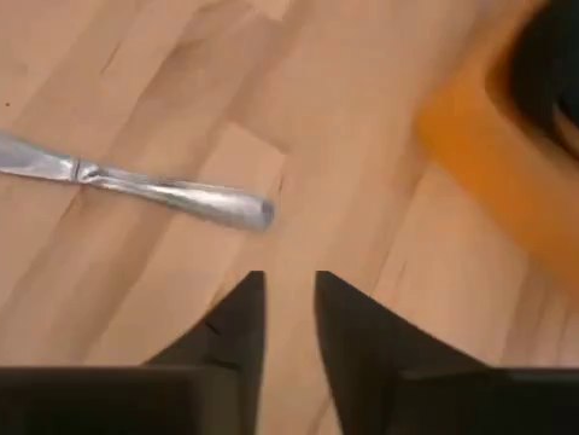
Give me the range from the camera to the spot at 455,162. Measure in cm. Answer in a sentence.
The camera is separated from the spot at 455,162 by 28.3 cm.
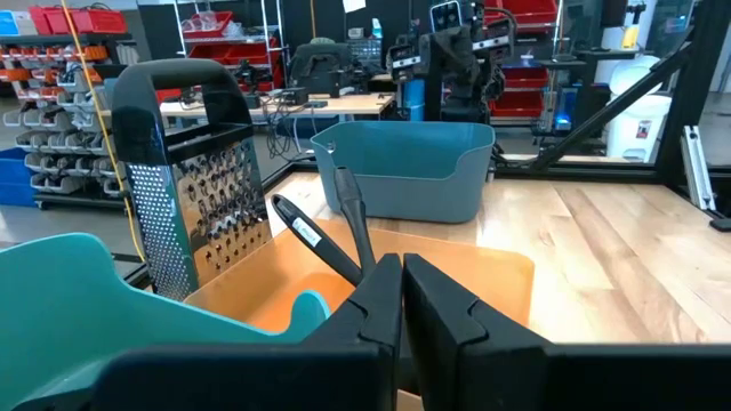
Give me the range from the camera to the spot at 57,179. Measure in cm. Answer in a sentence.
The camera is separated from the spot at 57,179 by 275.5 cm.
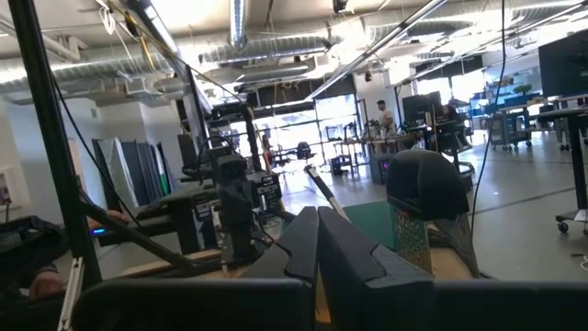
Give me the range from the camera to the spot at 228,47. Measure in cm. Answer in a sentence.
The camera is separated from the spot at 228,47 by 421.0 cm.
